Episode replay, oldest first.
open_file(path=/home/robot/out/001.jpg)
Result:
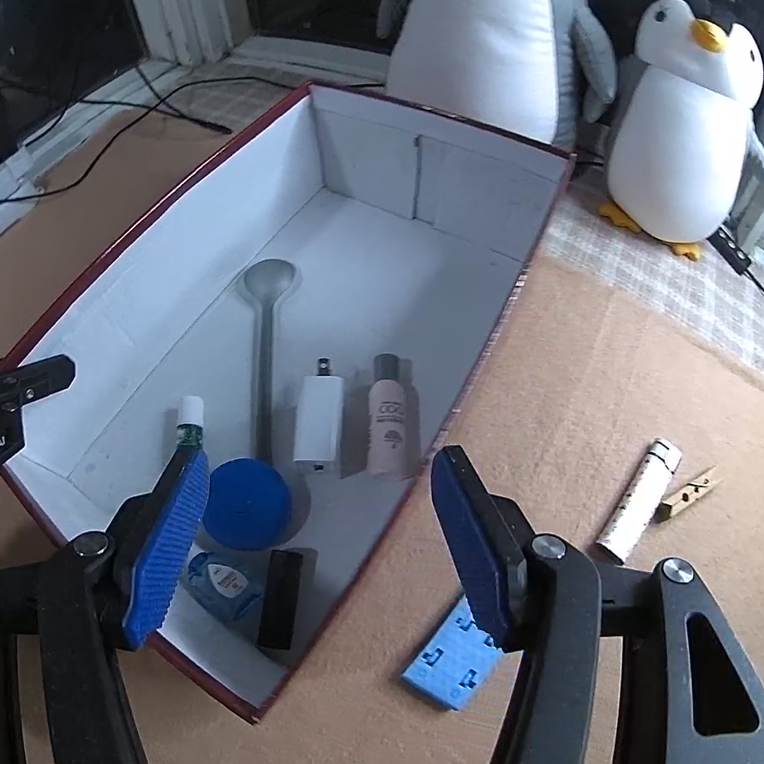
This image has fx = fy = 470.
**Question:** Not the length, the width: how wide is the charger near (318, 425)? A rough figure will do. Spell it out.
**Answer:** two centimetres

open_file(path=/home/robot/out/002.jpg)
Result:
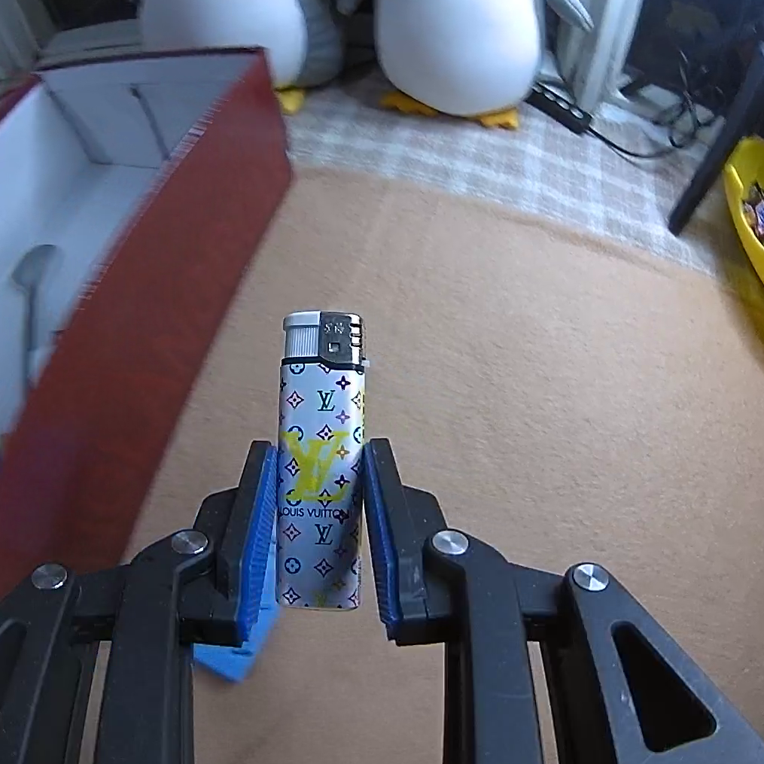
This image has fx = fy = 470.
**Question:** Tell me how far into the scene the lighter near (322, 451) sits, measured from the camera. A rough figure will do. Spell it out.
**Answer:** eleven centimetres

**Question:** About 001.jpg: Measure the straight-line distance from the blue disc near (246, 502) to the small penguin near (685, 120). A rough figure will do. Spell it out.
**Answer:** thirty-nine centimetres

